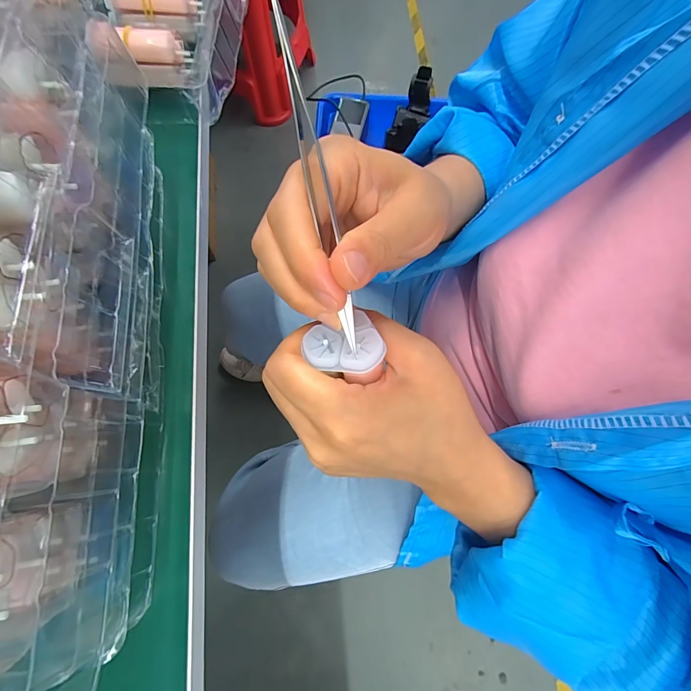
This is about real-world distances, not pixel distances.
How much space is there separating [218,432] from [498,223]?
2.620 feet

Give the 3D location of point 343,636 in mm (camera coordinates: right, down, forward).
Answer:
(-4, 604, 746)

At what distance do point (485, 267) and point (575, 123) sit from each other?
81mm

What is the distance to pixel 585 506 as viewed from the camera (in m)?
0.191

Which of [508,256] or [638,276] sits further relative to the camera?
[508,256]

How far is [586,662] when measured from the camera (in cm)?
18.9

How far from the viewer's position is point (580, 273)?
0.555 ft

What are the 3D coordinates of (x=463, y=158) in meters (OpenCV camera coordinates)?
(0.076, -0.121, 0.234)

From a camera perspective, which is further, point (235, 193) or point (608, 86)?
point (235, 193)

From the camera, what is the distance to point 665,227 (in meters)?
0.147

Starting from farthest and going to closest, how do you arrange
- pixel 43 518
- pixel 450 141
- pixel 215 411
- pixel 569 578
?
pixel 215 411
pixel 450 141
pixel 569 578
pixel 43 518

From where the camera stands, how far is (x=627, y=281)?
0.160 m

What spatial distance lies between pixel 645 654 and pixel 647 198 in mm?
217

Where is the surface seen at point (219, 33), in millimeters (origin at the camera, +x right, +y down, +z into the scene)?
(-94, -233, 269)

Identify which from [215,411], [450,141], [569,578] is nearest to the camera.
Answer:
[569,578]

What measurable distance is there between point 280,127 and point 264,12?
0.929 ft

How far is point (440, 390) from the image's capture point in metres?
0.169

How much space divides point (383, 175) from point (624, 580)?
231 millimetres

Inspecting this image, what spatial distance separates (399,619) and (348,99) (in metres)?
1.030

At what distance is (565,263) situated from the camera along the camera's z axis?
0.179m

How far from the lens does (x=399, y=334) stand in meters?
0.177

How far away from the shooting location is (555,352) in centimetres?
18.6

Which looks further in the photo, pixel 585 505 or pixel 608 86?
pixel 585 505
